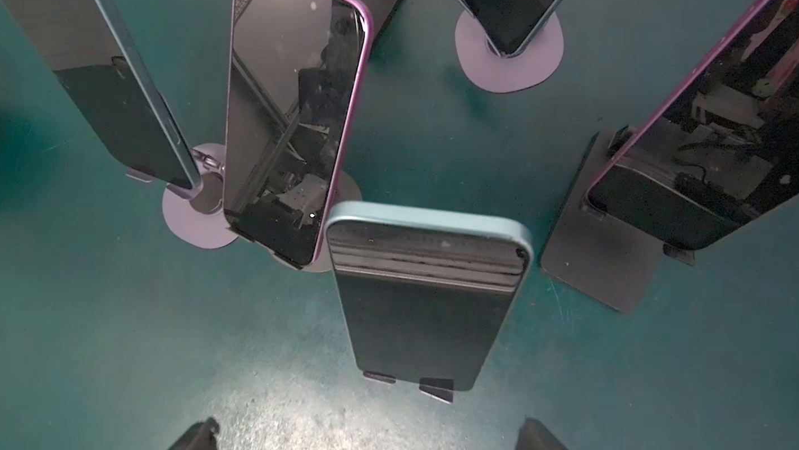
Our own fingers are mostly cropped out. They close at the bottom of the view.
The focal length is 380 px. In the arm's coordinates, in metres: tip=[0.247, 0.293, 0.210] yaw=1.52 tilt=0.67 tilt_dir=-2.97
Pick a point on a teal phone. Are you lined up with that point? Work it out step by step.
Teal phone: pixel (431, 270)
Spot straight below the gripper: (397, 366)
Offset right in the image ≈ 0.019 m
Offset up in the image ≈ 0.043 m
Image right, in the arm's axes = (cos(yaw), sin(yaw)) = (cos(1.52), sin(1.52)) = (0.051, 0.999)
Image up, in the arm's axes = (-sin(yaw), cos(yaw)) = (-0.999, 0.051)
Move = offset right × image right + offset up × image up = 0.019 × (0.051, 0.999) + 0.043 × (-0.999, 0.051) = (-0.042, 0.021) m
New position = tip + move = (0.247, 0.293) + (-0.042, 0.021) = (0.205, 0.314) m
Distance to move = √((-0.042)² + 0.021²) = 0.047 m
Lined up (within 0.02 m)? 0.047 ≥ 0.02, so no
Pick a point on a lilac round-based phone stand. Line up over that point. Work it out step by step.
Lilac round-based phone stand: pixel (502, 76)
Spot straight below the gripper: (397, 366)
Offset right in the image ≈ 0.082 m
Offset up in the image ≈ 0.199 m
Image right, in the arm's axes = (cos(yaw), sin(yaw)) = (cos(1.52), sin(1.52)) = (0.051, 0.999)
Image up, in the arm's axes = (-sin(yaw), cos(yaw)) = (-0.999, 0.051)
Move = offset right × image right + offset up × image up = 0.082 × (0.051, 0.999) + 0.199 × (-0.999, 0.051) = (-0.195, 0.092) m
New position = tip + move = (0.247, 0.293) + (-0.195, 0.092) = (0.052, 0.385) m
Distance to move = √((-0.195)² + 0.092²) = 0.216 m
Lined up to begin with (within 0.02 m)? 0.216 ≥ 0.02, so no
